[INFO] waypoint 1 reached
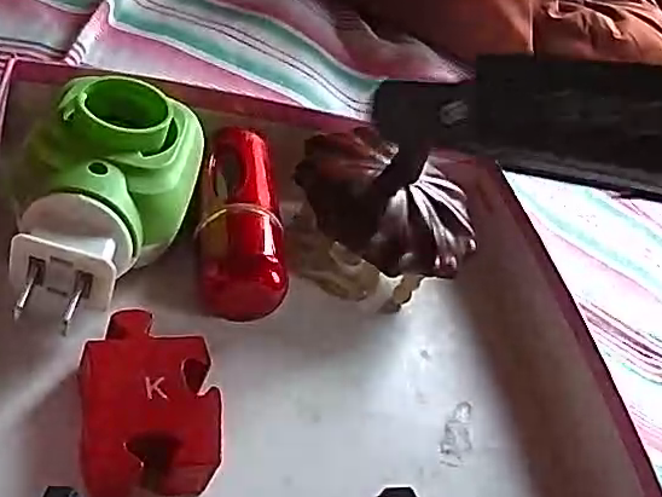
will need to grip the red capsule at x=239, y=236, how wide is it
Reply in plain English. That'd be about 24 millimetres.
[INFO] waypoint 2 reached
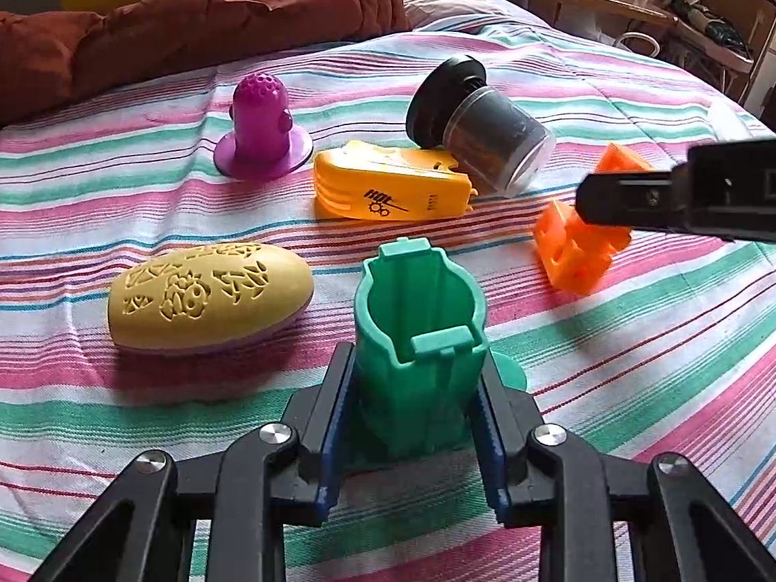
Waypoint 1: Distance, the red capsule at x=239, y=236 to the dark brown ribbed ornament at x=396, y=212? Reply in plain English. approx 50 millimetres
